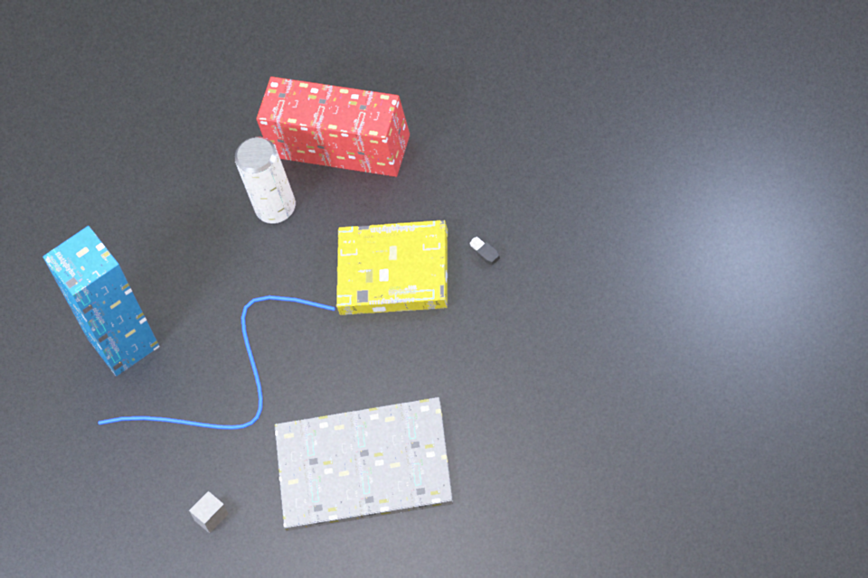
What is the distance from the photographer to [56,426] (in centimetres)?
351.2

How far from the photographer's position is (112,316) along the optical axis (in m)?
3.431

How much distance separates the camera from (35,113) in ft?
12.290

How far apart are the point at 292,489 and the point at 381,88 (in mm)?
586

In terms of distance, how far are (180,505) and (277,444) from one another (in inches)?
5.48

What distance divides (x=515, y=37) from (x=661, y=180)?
29.7cm

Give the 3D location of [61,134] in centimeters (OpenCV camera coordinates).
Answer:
(-49.5, -20.6, 372.4)

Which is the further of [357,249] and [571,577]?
[357,249]

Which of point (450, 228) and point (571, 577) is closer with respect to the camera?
point (571, 577)

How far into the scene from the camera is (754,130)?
357.2 cm

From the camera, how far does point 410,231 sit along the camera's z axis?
3.546m

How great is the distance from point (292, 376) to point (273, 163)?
267mm

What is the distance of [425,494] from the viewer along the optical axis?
11.089ft

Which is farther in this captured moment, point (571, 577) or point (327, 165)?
point (327, 165)

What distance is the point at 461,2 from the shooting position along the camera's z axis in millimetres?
3733

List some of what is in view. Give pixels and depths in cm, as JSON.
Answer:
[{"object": "plug", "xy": [485, 251], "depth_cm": 352.9}, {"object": "block", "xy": [209, 512], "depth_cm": 339.0}]

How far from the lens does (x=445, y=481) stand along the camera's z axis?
338.4 centimetres

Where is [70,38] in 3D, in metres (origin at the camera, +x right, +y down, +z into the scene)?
(-0.492, -0.339, 3.797)
